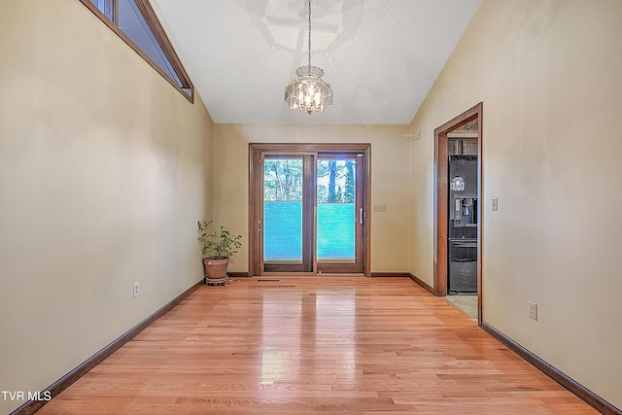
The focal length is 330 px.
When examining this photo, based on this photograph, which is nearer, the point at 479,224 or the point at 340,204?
the point at 479,224

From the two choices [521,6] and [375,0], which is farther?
[375,0]

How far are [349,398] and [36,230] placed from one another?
2.01 metres

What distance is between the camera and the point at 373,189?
529 cm

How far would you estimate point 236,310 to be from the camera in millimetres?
3617

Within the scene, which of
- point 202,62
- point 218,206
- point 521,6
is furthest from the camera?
point 218,206

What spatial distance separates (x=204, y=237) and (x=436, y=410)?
12.4 feet

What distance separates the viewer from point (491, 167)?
9.93 ft

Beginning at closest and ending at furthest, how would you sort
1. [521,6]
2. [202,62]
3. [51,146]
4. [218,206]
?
1. [51,146]
2. [521,6]
3. [202,62]
4. [218,206]

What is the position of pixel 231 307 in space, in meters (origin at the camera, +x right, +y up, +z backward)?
(-0.89, -1.12, -3.72)

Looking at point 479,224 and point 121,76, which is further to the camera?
point 479,224

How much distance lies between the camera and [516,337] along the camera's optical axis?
2604mm

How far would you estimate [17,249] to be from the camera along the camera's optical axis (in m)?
1.70

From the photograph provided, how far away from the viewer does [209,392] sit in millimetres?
2023

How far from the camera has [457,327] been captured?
124 inches

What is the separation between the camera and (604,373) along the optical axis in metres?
1.83

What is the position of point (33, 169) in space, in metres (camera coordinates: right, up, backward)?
(-1.50, 0.20, -1.79)

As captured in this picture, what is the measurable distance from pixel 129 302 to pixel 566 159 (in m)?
3.40

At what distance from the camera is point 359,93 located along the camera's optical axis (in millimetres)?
4578

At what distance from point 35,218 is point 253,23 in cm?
265

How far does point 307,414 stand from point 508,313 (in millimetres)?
1895

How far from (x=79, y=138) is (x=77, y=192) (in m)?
0.35

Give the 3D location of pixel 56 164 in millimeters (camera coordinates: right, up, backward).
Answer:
(-1498, 252, -1954)
